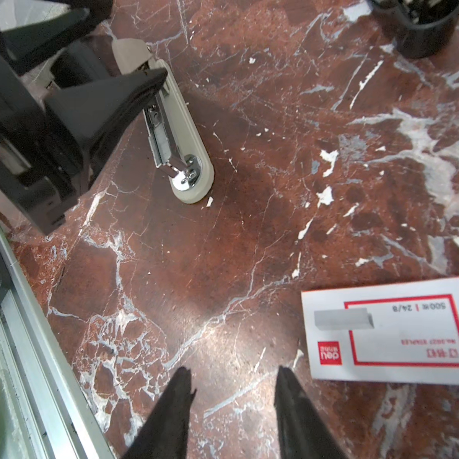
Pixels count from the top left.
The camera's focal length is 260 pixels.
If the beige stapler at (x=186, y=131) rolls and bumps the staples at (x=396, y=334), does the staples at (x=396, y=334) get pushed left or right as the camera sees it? right
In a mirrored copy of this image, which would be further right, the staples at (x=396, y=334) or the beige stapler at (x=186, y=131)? the beige stapler
